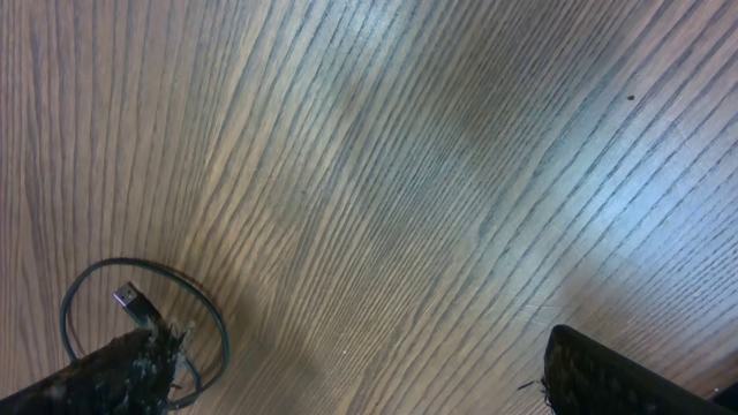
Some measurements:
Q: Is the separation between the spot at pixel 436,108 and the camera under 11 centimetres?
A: Nope.
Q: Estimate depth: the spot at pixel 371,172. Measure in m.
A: About 0.220 metres from the camera.
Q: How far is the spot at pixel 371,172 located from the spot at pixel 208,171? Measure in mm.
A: Close to 105 millimetres.
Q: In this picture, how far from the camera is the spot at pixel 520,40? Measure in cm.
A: Its depth is about 17.9 centimetres.
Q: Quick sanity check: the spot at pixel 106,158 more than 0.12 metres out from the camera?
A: Yep.
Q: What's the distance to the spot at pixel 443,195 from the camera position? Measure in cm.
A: It's 21.9 centimetres away.
